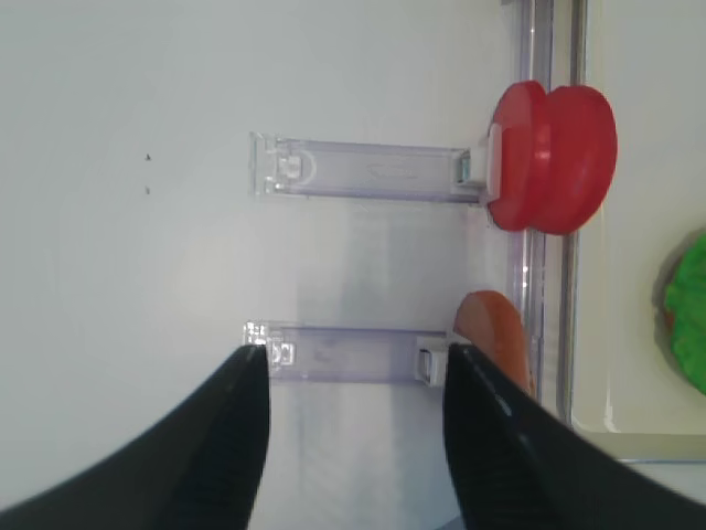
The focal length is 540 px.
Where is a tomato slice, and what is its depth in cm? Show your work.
Location: (521, 115)
Opposite edges: (517, 230), (524, 81)
Size in pixels = √((524 - 517)² + (230 - 81)²) = 149 px
True size ≈ 7.8 cm
Depth = focal length × true size / size in pixels = 540 × 7.8 / 149 = 28.3 cm
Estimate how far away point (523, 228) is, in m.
0.29
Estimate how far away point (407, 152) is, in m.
0.34
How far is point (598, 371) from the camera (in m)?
0.35
